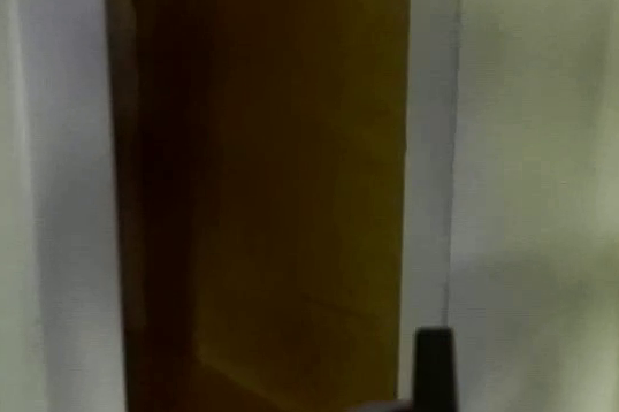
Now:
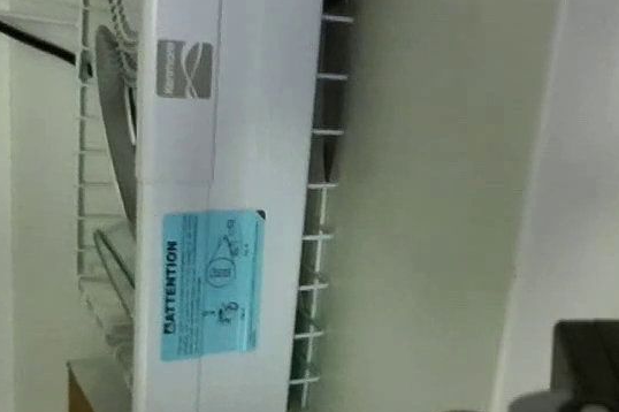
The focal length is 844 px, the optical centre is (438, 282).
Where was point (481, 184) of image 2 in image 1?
[4, 260]
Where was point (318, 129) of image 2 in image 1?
out of view
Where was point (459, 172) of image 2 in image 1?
out of view
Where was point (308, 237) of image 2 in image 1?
out of view
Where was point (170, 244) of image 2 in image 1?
out of view
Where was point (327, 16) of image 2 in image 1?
out of view
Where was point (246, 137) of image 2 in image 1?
out of view
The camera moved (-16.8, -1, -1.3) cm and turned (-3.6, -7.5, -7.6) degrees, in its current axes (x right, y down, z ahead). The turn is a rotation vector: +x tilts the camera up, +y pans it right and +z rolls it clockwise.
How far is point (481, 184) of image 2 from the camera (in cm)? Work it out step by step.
In image 1: (4, 260)
Lens distortion: small
Without the rotation = (4, 260) rotated by (3.6, 7.5, 7.6) degrees = (143, 162)
Shift in x = 143 - 481 = -338 px
Pixels from centre = 143 - 438 = -295 px
Depth = (focal length * move right - pixels from centre * move ahead) / shift = (844 * (-16.8) - (-295) * (-1.3)) / (-338) = (-14179.2 - 383.5) / (-338) = -14562.7 / (-338) = 43.1 cm
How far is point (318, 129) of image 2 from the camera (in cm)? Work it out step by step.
In image 1: out of view, so can't triangulate
Depth: about 55.3 cm
